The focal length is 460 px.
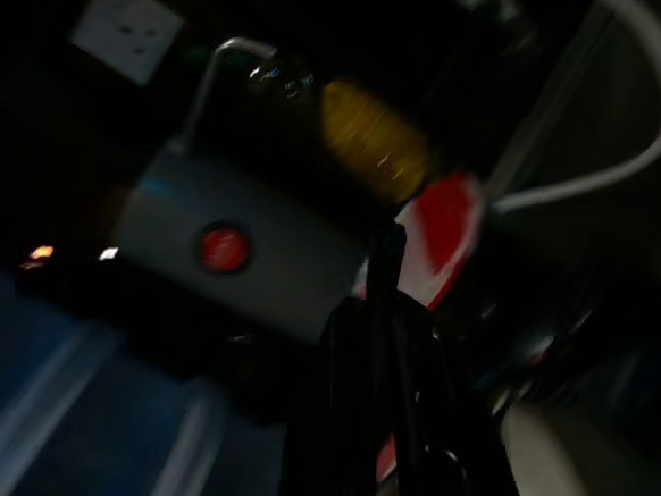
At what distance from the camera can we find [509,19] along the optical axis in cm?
47.5

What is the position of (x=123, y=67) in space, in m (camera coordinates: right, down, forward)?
(-0.205, -0.179, 0.452)

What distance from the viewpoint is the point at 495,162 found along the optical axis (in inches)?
17.78

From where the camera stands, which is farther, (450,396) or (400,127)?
(400,127)

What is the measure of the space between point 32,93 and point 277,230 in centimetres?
27.8

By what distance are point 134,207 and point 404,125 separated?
0.886ft

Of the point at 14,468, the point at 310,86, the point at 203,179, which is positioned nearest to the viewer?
the point at 14,468

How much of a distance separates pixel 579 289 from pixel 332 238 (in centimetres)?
22.0

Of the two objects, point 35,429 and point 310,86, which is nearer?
point 35,429

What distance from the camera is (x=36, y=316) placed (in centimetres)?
41.0

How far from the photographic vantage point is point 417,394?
0.075m

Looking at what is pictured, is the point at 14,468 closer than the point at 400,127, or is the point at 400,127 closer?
the point at 14,468

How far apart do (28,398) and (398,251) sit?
0.295 meters

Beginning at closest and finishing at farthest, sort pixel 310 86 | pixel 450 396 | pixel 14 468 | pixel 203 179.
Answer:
pixel 450 396 < pixel 14 468 < pixel 203 179 < pixel 310 86

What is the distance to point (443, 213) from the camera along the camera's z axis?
0.316 metres

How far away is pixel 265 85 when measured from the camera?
1.409 feet

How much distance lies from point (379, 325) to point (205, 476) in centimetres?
28.0

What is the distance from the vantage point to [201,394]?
0.363m

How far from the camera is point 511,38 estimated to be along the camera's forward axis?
0.501 m

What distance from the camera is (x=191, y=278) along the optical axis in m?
0.387

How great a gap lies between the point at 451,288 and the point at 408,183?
0.247m

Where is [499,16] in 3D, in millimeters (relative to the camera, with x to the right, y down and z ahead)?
(179, -245, 485)

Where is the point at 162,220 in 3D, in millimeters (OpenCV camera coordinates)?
(-131, -22, 362)
